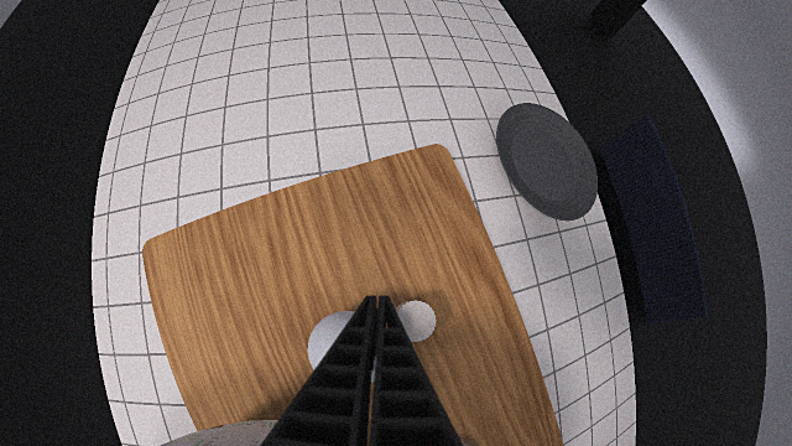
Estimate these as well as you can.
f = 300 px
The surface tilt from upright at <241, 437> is 6 degrees.
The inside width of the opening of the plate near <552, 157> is 14.2 centimeters.
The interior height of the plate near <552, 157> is 1.4 centimeters.
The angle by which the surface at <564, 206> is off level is 28 degrees.
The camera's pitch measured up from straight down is 19 degrees.
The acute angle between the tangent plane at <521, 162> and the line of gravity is 89 degrees.
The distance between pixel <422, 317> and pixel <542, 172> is 21.1 centimeters.
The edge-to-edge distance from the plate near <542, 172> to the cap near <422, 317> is 14.1 centimeters.
